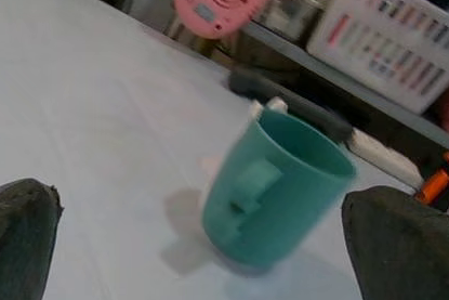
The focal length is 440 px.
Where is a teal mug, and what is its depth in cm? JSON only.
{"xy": [282, 174], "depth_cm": 26.6}
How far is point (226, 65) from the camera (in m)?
0.789
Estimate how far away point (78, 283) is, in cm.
24.2
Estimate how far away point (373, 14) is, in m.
0.652
